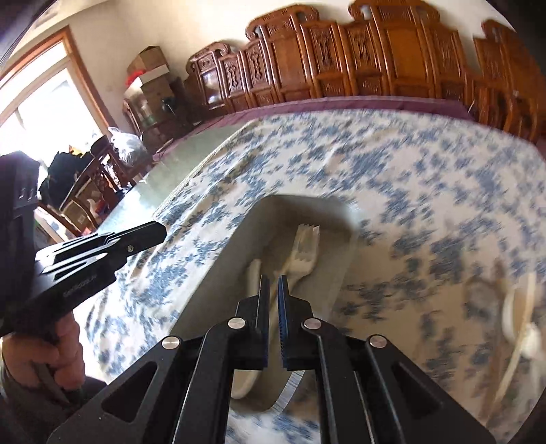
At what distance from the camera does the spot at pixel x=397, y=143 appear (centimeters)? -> ~33.1 cm.
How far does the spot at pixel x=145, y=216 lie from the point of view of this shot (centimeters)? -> ~46.7 cm.
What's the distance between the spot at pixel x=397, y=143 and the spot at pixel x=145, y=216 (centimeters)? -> ~59.8 cm.
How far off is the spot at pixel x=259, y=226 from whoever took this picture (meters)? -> ~0.255 m.
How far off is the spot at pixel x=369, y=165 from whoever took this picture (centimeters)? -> ~31.3 cm.
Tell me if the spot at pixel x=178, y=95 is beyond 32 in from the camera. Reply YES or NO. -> YES.
